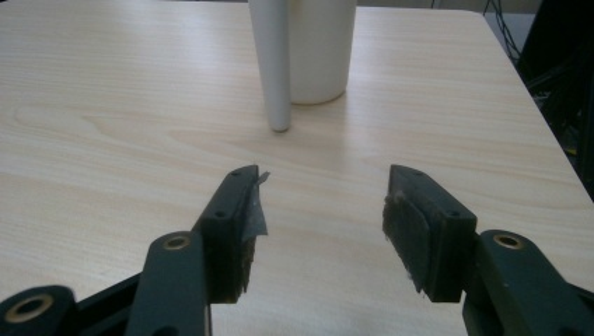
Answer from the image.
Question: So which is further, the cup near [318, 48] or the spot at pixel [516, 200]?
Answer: the cup near [318, 48]

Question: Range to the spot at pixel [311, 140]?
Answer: 22.1cm

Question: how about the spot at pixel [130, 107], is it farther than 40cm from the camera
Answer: no

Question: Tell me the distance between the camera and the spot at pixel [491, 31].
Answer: 35.8cm

